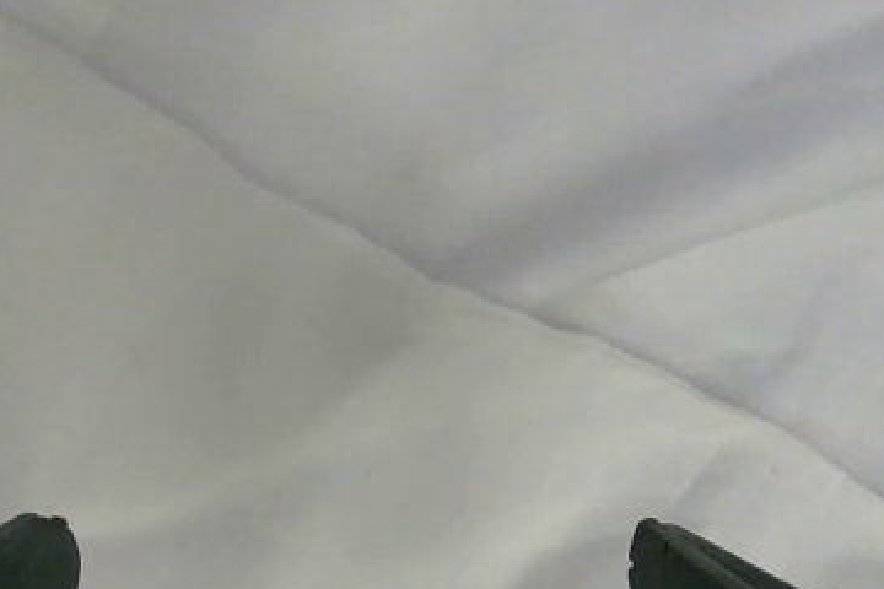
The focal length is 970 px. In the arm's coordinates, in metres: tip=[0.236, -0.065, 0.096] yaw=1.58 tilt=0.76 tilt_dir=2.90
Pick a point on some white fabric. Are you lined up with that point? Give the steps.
White fabric: at (352, 487)
Going straight down, the gripper lands at: (274, 456)
Gap right in the picture ≈ 0.019 m
Gap up in the picture ≈ -0.008 m
Picture right, in the arm's axes = (cos(yaw), sin(yaw)) = (cos(1.58), sin(1.58)) = (-0.009, 1.000)
Picture up, in the arm's axes = (-sin(yaw), cos(yaw)) = (-1.000, -0.009)
Move = gap right * picture right + gap up * picture up = 0.019 * (-0.009, 1.000) + (-0.008) * (-1.000, -0.009) = (0.008, 0.019) m
Target = tip + move = (0.236, -0.065) + (0.008, 0.019) = (0.244, -0.046) m
Distance to move = sqrt(0.008^2 + 0.019^2) = 0.021 m
Lined up (within 0.02 m)? 0.021 >= 0.02, so no
